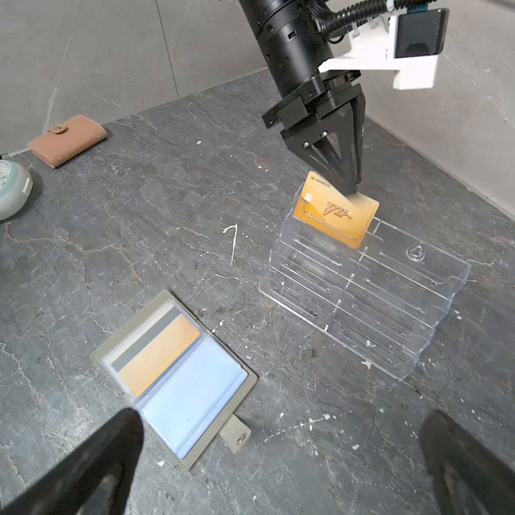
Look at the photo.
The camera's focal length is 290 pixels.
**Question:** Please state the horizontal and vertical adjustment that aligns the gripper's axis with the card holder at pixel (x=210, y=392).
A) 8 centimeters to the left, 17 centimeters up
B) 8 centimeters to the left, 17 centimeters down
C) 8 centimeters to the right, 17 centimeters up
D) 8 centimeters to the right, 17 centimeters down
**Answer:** B

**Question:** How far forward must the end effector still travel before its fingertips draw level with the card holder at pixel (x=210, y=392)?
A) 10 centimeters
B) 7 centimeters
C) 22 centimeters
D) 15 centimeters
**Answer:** D

